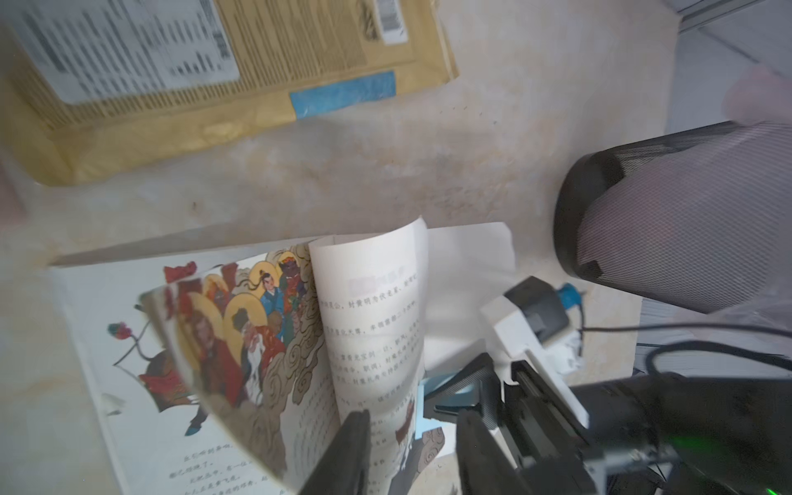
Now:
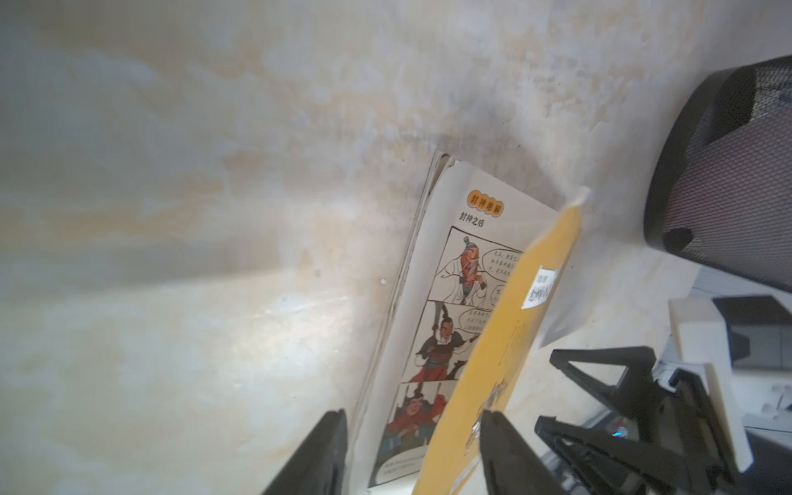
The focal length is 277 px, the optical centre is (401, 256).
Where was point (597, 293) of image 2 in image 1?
hidden
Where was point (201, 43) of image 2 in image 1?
[268, 240]
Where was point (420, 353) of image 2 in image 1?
hidden
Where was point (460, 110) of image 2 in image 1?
[390, 231]
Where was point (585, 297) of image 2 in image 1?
hidden
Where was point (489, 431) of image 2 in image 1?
on the gripper
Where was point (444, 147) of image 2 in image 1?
hidden
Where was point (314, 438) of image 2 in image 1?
on the gripper
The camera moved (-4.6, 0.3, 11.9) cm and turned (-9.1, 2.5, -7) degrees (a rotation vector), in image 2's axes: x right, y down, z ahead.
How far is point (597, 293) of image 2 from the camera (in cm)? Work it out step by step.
In image 1: hidden, so can't triangulate
Estimated depth ~ 30.9 cm
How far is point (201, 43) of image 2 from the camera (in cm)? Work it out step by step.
In image 1: (268, 240)
Lens distortion: small, but non-square pixels can throw off triangulation
Estimated depth ~ 8.5 cm
